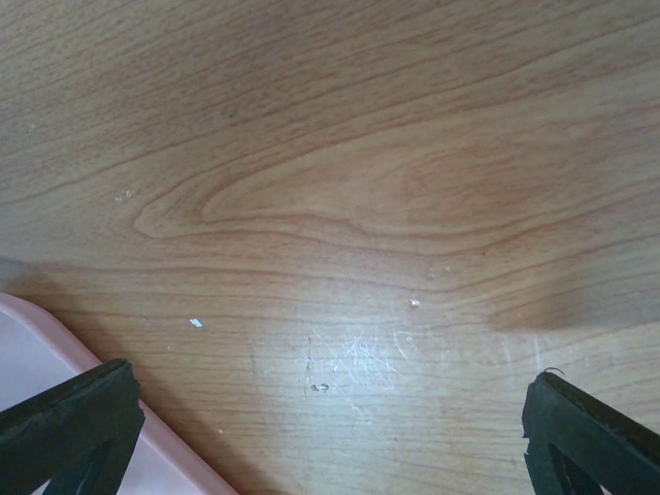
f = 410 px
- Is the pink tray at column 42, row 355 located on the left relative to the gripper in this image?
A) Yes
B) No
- A
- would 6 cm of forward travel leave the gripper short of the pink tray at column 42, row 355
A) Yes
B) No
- B
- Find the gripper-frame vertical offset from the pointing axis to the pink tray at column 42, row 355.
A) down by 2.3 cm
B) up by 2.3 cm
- A
